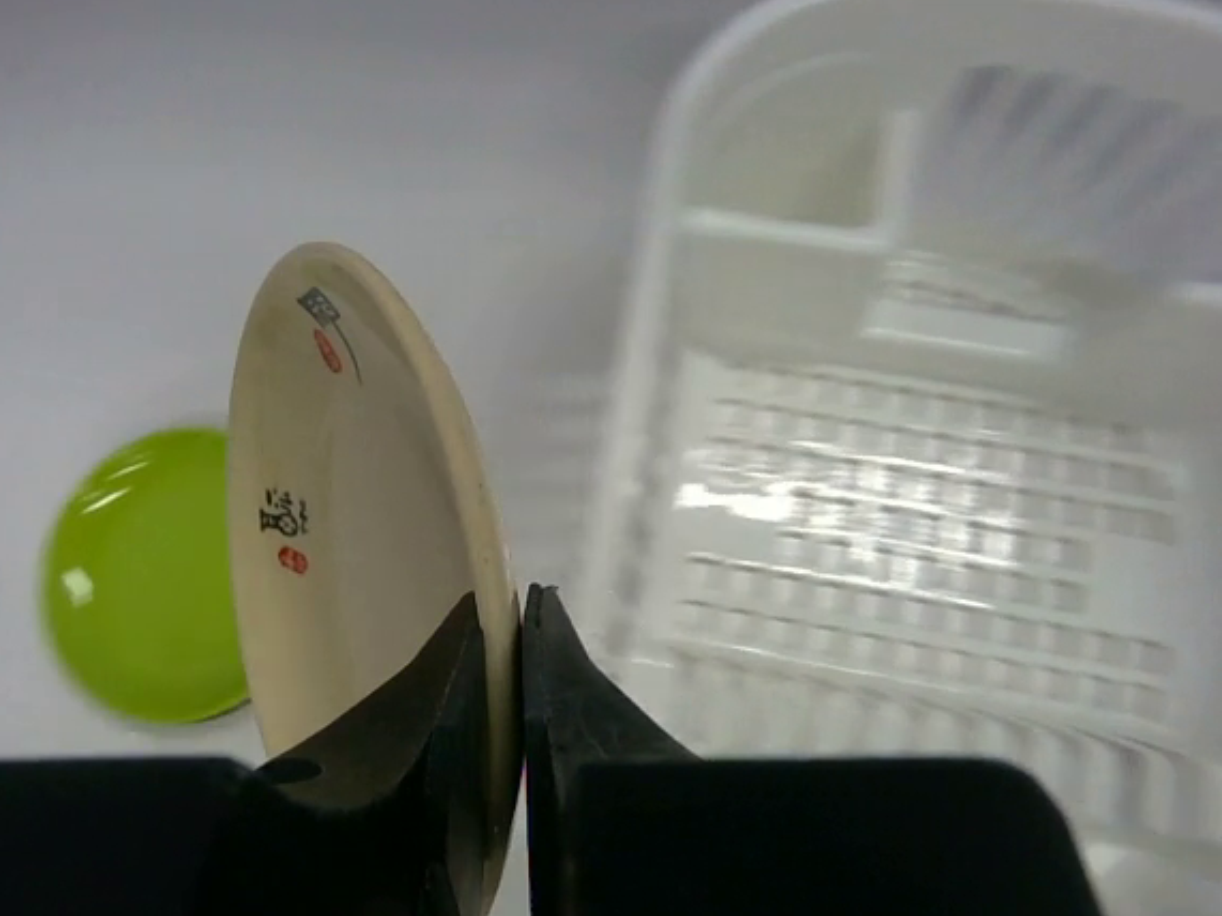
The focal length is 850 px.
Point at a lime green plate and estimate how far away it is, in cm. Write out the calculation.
Pixel: (135, 566)
Edges: (126, 447), (152, 719)
Size in pixels = sqrt((152 - 126)**2 + (719 - 447)**2) = 273 px
Physical size ~ 15.0 cm
Distance = focal length * physical size / size in pixels = 850 * 15.0 / 273 = 46.7 cm
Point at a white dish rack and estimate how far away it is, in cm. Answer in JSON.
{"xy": [910, 504], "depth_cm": 44.3}
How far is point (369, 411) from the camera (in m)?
0.191
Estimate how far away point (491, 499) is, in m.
0.135
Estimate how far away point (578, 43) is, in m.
0.526
